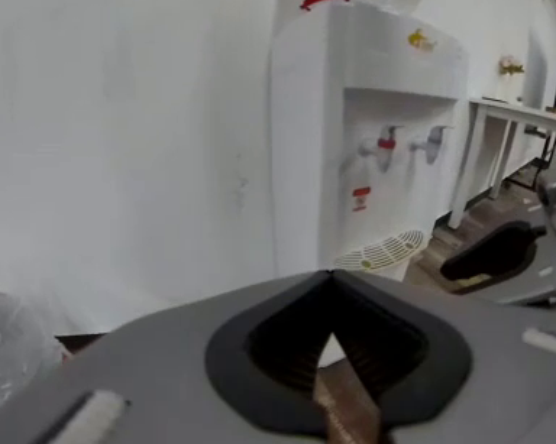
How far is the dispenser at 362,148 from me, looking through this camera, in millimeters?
284 millimeters
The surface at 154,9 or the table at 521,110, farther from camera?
the table at 521,110
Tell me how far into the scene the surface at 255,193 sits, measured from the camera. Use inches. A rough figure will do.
22 inches
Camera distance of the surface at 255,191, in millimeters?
550 millimeters
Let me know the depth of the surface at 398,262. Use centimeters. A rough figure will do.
37 centimeters
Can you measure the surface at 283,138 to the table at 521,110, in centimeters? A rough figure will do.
99 centimeters
